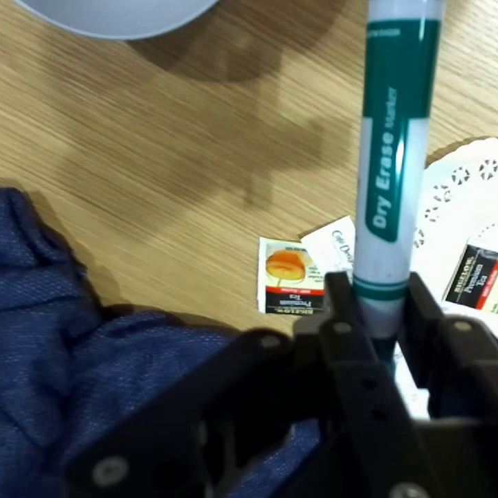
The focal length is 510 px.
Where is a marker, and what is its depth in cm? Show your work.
Location: (395, 138)
Edge pixels: (358, 180), (421, 188)
Size in pixels = √((421 − 358)² + (188 − 180)²) = 64 px
Real size ≈ 1.7 cm
Depth = focal length × real size / size in pixels = 510 × 1.7 / 64 = 13.5 cm
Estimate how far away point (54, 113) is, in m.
0.351
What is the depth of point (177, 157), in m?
0.352
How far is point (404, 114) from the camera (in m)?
0.127
